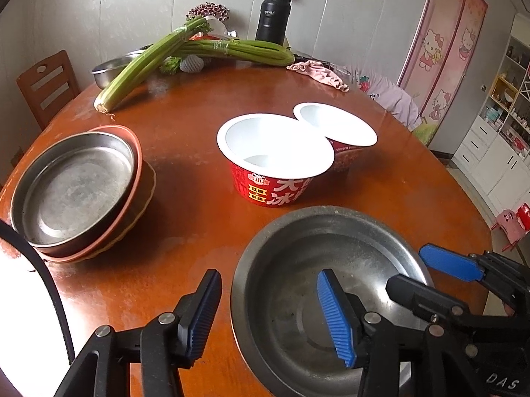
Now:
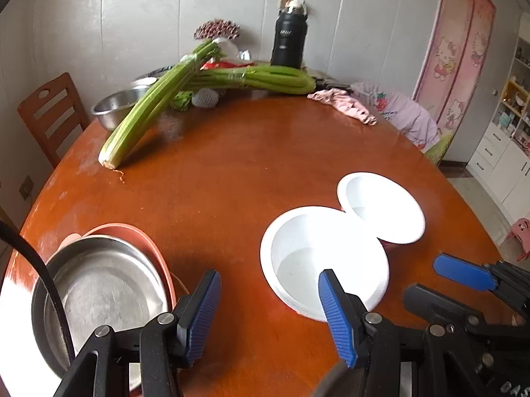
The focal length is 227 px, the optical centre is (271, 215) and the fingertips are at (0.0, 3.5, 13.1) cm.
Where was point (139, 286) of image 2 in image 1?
[115, 170]
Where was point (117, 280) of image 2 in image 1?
[97, 166]
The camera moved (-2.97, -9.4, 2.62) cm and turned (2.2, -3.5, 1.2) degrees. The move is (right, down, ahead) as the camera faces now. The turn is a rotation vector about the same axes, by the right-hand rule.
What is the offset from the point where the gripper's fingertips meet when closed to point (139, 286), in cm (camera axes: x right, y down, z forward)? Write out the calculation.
Same point in image 1: (115, 170)
Lens distortion: too large to triangulate
Depth by eye ≈ 16.3 cm
Right of the camera ≈ -11.2 cm
Down from the camera ≈ 6.0 cm
Offset = (right, down, depth) - fingertips = (-11.2, 6.0, 16.3) - (0.0, 3.5, 13.1) = (-11.2, 2.5, 3.2) cm
Between the fingers? no
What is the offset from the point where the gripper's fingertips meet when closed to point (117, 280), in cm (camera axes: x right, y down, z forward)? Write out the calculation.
Same point in image 1: (97, 166)
Lens distortion: too large to triangulate
Depth by eye ≈ 16.0 cm
Right of the camera ≈ -13.5 cm
Down from the camera ≈ 5.6 cm
Offset = (right, down, depth) - fingertips = (-13.5, 5.6, 16.0) - (0.0, 3.5, 13.1) = (-13.5, 2.1, 2.9) cm
Between the fingers? no
